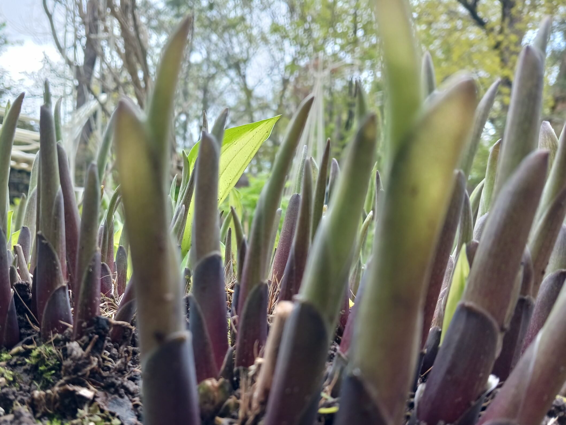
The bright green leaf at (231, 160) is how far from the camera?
approximately 25.9 centimetres
